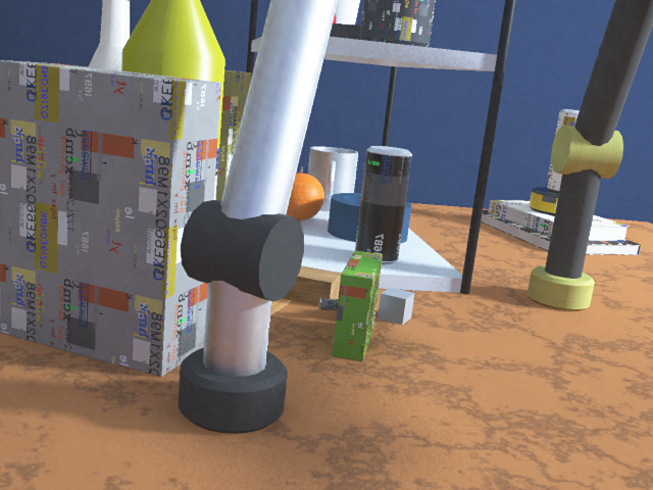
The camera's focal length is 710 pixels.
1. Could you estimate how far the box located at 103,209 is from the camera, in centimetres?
51 centimetres
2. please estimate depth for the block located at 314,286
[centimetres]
72 centimetres
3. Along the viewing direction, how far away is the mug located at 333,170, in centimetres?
107 centimetres
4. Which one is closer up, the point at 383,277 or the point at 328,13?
The point at 328,13
